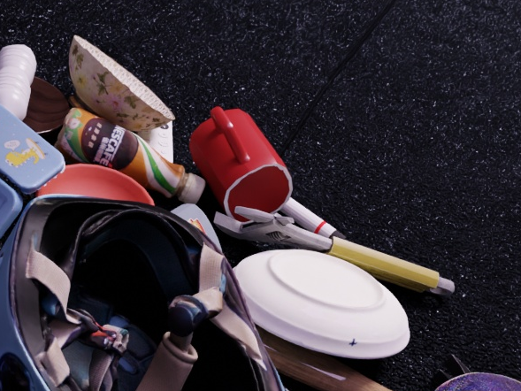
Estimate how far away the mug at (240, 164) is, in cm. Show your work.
Edges: (213, 108), (275, 211)
Real size ≈ 13.1 cm
Size in pixels = √((275 - 213)² + (211 - 108)²) = 120 px
Focal length ≈ 810 px
Distance = focal length × real size / size in pixels = 810 × 13.1 / 120 = 88.4 cm
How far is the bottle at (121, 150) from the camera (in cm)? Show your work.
Edges: (62, 127), (203, 192)
Real size ≈ 16.8 cm
Size in pixels = √((203 - 62)² + (192 - 127)²) = 155 px
Distance = focal length × real size / size in pixels = 810 × 16.8 / 155 = 87.8 cm
